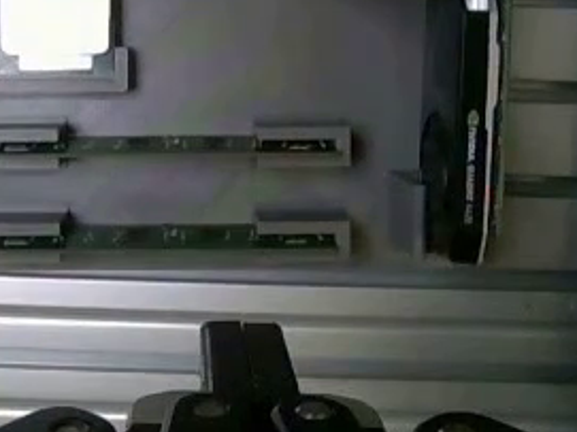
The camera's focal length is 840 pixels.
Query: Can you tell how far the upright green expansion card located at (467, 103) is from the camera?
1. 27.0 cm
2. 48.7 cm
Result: 1
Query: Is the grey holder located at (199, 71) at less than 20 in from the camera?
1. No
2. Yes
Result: 2
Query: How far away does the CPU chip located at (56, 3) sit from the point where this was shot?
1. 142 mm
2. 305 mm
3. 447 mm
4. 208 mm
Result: 2
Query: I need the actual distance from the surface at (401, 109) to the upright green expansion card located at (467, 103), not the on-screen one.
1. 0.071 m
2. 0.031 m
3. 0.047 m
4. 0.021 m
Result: 1
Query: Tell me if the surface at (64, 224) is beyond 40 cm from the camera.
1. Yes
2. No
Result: 2
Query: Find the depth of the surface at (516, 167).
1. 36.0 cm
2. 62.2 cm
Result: 1
